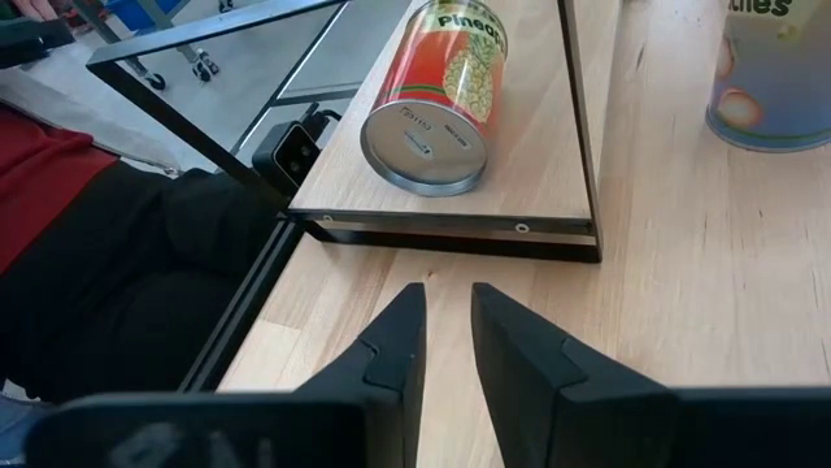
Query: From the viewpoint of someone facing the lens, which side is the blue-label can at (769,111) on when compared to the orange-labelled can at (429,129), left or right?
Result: Left
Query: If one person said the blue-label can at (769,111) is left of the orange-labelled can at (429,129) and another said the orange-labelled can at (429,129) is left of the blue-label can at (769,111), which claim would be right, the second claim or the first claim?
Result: The second claim
